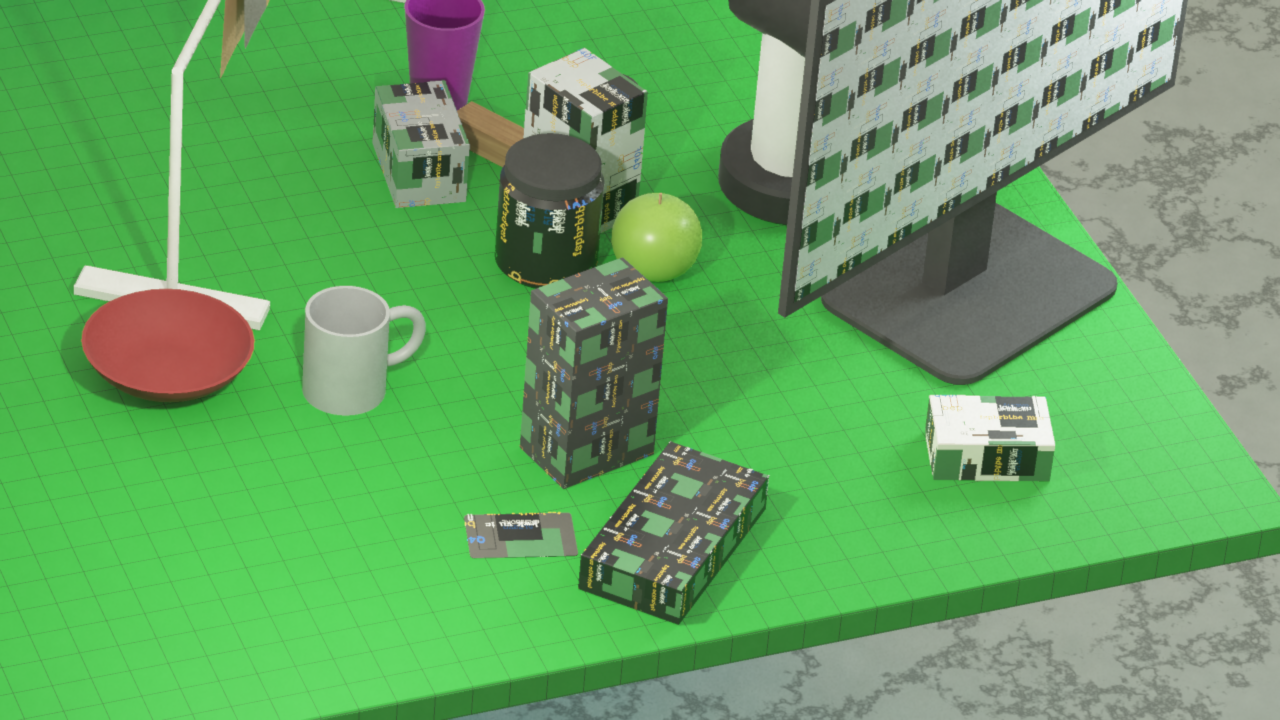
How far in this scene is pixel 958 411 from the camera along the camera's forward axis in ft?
15.005

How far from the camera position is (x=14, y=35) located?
496.9 cm

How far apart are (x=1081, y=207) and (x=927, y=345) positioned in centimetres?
178.2

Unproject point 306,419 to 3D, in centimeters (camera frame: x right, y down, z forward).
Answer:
(-27.0, 4.8, 456.7)

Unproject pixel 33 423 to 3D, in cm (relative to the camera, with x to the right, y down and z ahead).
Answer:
(-48.8, 5.1, 453.7)

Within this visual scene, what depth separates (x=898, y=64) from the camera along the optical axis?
4.493m

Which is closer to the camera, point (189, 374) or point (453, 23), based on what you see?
point (189, 374)

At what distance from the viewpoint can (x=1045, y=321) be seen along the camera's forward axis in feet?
15.505

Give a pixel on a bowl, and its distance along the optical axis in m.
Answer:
(167, 344), 4.626 m

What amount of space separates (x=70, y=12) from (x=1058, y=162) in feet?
5.917

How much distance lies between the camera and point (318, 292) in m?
4.569

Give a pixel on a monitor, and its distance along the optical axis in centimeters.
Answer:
[941,161], 461.5 centimeters

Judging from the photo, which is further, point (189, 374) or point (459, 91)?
point (459, 91)

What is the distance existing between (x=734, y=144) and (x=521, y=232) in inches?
10.03

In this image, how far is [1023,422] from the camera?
4.568 m

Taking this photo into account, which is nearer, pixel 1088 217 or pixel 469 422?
pixel 469 422

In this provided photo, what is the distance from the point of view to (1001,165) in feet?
15.395

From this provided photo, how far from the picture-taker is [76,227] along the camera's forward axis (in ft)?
15.587

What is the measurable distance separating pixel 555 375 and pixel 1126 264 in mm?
1992
